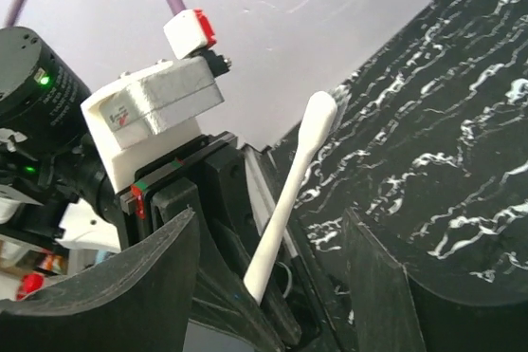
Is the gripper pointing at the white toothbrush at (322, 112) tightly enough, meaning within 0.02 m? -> No
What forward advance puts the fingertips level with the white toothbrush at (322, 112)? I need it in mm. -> 21 mm
